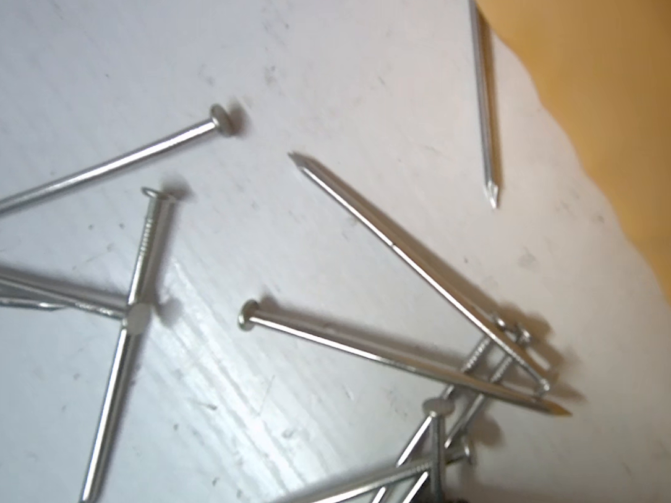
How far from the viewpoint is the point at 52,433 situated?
10.8 cm

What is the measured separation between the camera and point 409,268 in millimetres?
88

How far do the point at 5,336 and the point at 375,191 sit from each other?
8.7cm

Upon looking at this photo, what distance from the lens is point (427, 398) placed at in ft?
0.28

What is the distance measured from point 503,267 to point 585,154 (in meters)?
0.03

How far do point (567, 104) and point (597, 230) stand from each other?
2.5 cm

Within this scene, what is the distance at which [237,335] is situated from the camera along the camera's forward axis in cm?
9.8

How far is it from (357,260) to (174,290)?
1.60 inches

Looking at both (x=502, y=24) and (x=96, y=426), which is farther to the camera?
(x=96, y=426)

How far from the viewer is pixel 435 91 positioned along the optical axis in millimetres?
88

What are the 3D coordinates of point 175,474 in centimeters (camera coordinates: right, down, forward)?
(-3.4, 4.7, 10.1)

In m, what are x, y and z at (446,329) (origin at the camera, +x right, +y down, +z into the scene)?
(0.024, 0.016, 0.086)

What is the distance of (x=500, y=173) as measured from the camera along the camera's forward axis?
3.30 inches

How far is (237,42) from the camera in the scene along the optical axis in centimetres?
9.9

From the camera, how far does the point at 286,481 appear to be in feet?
0.31

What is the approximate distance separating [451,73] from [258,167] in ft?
0.15

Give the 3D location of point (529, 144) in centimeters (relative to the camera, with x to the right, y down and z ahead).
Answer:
(4.1, -2.1, 8.2)

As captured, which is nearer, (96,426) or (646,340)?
(646,340)

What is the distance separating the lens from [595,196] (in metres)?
0.08

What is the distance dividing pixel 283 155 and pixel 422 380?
54 millimetres
